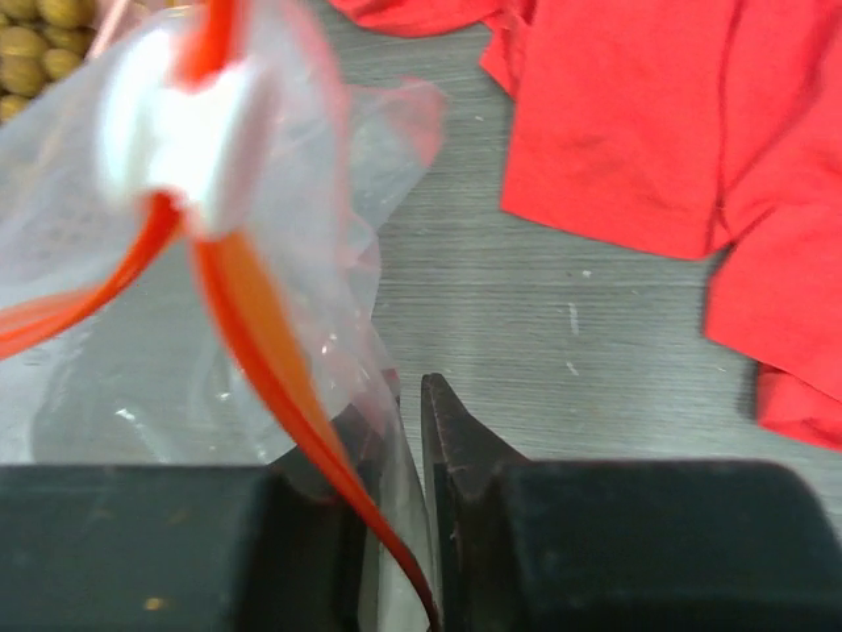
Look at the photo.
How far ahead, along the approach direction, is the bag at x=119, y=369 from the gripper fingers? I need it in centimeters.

11.6

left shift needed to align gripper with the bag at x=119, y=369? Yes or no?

yes

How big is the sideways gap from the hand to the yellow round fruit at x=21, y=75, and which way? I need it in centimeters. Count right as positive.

-21.5

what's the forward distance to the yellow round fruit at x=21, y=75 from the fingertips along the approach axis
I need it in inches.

8.0

